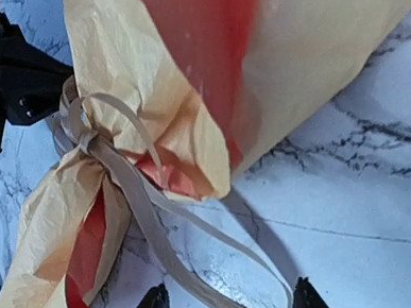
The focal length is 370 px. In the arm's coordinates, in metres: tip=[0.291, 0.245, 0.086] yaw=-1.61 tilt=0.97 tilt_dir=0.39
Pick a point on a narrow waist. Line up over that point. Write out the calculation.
Narrow waist: at (86, 136)
Spot straight below the gripper: (313, 283)
Error right in the picture ≈ -0.113 m
Error up in the picture ≈ 0.080 m
Picture right, in the arm's axes = (cos(yaw), sin(yaw)) = (cos(-1.61), sin(-1.61)) = (-0.039, -0.999)
Picture up, in the arm's axes = (-sin(yaw), cos(yaw)) = (0.999, -0.039)
Move = error right * picture right + error up * picture up = -0.113 * (-0.039, -0.999) + 0.080 * (0.999, -0.039) = (0.084, 0.110) m
Target = tip + move = (0.291, 0.245) + (0.084, 0.110) = (0.375, 0.355) m
Distance to move = sqrt(0.084^2 + 0.110^2) = 0.138 m
Lined up already (within 0.02 m)? 0.138 >= 0.02, so no
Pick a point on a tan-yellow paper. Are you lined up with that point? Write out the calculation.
Tan-yellow paper: at (341, 14)
Spot straight below the gripper: (313, 283)
Error right in the picture ≈ 0.040 m
Error up in the picture ≈ 0.086 m
Picture right, in the arm's axes = (cos(yaw), sin(yaw)) = (cos(-1.61), sin(-1.61)) = (-0.039, -0.999)
Picture up, in the arm's axes = (-sin(yaw), cos(yaw)) = (0.999, -0.039)
Move = error right * picture right + error up * picture up = 0.040 * (-0.039, -0.999) + 0.086 * (0.999, -0.039) = (0.084, -0.043) m
Target = tip + move = (0.291, 0.245) + (0.084, -0.043) = (0.375, 0.202) m
Distance to move = sqrt(0.084^2 + (-0.043)^2) = 0.094 m
Lined up (within 0.02 m)? 0.094 >= 0.02, so no
